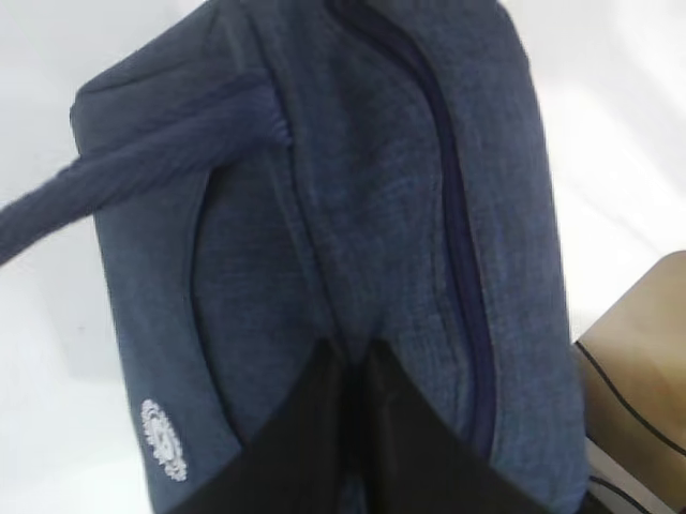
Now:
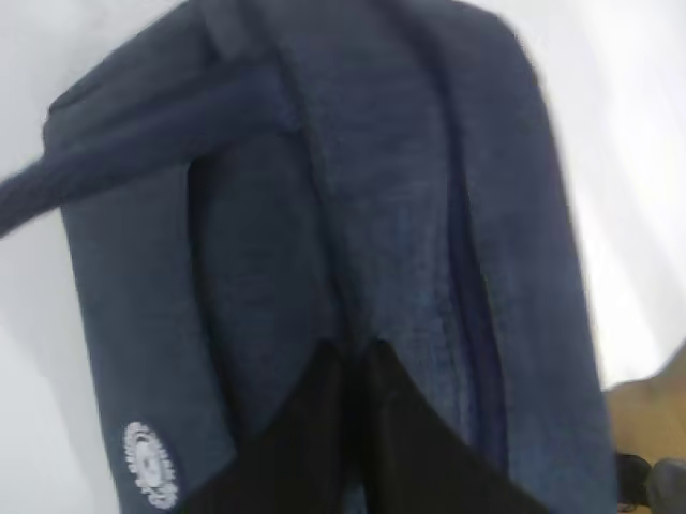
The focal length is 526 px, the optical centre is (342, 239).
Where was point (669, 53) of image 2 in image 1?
out of view
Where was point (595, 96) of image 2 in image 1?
[607, 18]
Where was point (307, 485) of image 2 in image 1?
on the gripper
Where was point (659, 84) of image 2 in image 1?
out of view
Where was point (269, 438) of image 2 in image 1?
on the gripper
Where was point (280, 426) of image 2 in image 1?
on the gripper
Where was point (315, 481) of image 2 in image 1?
on the gripper
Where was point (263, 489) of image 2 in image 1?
on the gripper
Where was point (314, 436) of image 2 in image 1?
on the gripper
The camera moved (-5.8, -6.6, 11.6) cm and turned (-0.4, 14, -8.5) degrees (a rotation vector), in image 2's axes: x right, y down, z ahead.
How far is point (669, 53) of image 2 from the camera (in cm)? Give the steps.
In image 1: out of view, so can't triangulate
Depth ≈ 49.1 cm
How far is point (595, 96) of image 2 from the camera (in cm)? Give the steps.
In image 1: (607, 18)
Lens distortion: small
With the camera's turn undone = (607, 18) rotated by (0.4, -14, 8.5) degrees = (488, 63)
Shift in x = 488 − 595 = -107 px
Pixels from centre = 488 − 342 = 146 px
Depth = (focal length × move right − pixels from centre × move ahead) ÷ shift = (526 × (-5.8) − 146 × 11.6) ÷ (-107) = (-3050.8 − 1693.6) ÷ (-107) = -4744.4 ÷ (-107) = 44.3 cm
